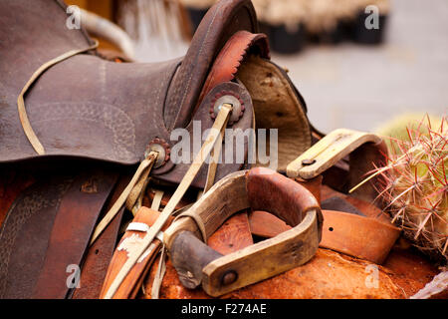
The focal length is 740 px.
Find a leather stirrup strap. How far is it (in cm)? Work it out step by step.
Position in the image: (174, 198)
Edge pixels: (109, 298), (230, 107)
Size in pixels = √((230 - 109)² + (298 - 107)²) = 226 px
Real size ≈ 22.4 cm
Distance from the camera = focal length × real size / size in pixels = 740 × 22.4 / 226 = 73.3 cm
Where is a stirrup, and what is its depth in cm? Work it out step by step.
Position in the image: (255, 255)
Edge pixels: (173, 261), (317, 201)
Size in pixels = √((317 - 173)² + (261 - 201)²) = 156 px
Real size ≈ 13.9 cm
Distance from the camera = focal length × real size / size in pixels = 740 × 13.9 / 156 = 65.9 cm
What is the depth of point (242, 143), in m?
0.742
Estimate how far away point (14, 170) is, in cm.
81.3
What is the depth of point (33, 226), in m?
0.766
